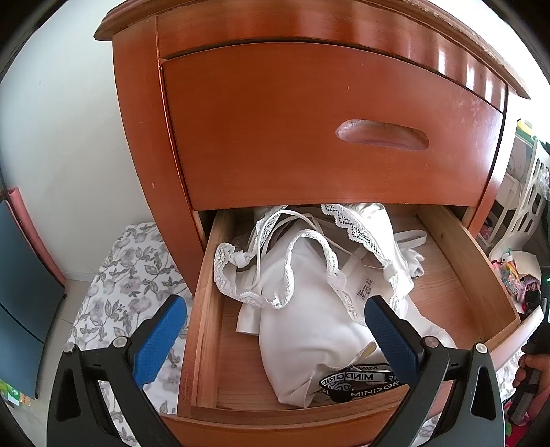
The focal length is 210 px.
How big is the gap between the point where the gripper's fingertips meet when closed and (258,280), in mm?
60

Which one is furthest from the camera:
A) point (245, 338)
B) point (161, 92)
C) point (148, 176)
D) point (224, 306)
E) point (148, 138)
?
point (224, 306)

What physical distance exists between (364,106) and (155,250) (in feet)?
1.974

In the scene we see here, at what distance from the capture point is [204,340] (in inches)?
5.87

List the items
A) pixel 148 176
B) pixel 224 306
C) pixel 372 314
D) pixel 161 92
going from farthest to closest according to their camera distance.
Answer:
1. pixel 224 306
2. pixel 148 176
3. pixel 161 92
4. pixel 372 314

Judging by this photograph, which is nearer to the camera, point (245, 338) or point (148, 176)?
point (148, 176)

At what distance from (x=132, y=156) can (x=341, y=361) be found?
256 millimetres

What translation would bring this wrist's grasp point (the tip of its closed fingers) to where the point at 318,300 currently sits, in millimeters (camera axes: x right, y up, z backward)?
(37, -20, -39)

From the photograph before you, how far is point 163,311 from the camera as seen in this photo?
87 mm

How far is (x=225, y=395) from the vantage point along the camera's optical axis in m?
0.151

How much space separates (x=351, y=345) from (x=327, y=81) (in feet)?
0.684

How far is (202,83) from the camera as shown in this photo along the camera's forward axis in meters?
0.123

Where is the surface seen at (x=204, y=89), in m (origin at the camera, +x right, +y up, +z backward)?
(-0.054, 0.111, -0.126)

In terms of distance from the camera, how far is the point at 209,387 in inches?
5.41

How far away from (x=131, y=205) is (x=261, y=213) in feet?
2.046

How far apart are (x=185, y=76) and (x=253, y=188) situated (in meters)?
0.117

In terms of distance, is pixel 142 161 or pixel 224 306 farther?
pixel 224 306

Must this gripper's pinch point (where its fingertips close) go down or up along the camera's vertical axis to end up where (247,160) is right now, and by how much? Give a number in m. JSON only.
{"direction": "up", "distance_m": 0.098}

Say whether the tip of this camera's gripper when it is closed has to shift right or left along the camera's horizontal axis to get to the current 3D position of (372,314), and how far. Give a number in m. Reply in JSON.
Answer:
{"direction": "right", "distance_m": 0.053}

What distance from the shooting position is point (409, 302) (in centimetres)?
20.2

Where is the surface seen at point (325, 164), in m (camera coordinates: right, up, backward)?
(0.045, 0.061, -0.173)

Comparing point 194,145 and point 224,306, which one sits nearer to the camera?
point 194,145

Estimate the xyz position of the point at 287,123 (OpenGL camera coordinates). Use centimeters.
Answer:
(1.0, 8.8, -14.9)

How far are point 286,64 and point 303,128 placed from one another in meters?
0.055

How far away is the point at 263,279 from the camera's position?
0.602 feet

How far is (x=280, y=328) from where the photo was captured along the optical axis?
16.9cm

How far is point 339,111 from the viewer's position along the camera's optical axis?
142 millimetres
